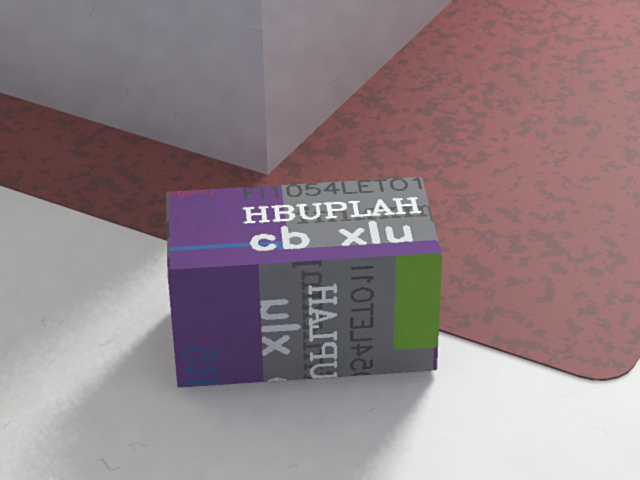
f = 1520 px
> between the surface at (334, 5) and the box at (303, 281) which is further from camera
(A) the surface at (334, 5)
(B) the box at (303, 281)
(A) the surface at (334, 5)
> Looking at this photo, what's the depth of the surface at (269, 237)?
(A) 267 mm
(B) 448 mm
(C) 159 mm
(B) 448 mm
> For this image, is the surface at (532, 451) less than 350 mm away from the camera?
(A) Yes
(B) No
(B) No
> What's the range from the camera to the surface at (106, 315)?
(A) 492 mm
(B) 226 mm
(A) 492 mm
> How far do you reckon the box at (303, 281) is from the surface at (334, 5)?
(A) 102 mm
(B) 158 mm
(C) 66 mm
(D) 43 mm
(B) 158 mm
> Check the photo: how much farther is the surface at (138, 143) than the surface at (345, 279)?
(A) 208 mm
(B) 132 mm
(B) 132 mm
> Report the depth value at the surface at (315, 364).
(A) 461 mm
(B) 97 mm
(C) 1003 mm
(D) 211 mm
(A) 461 mm
